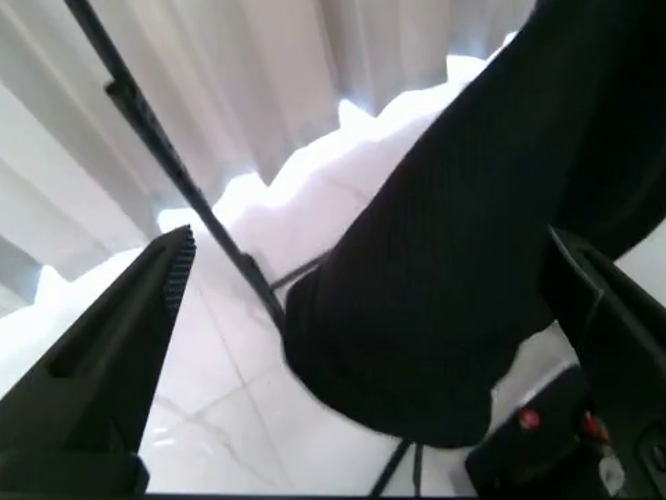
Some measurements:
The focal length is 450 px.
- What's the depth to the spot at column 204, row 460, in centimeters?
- 98.1 centimeters.
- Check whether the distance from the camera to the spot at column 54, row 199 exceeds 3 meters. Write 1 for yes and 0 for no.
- 0
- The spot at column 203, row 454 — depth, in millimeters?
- 985 millimeters.
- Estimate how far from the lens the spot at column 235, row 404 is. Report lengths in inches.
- 40.7 inches.
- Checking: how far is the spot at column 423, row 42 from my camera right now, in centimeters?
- 126.2 centimeters.
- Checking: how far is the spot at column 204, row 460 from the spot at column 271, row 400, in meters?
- 0.189 meters.
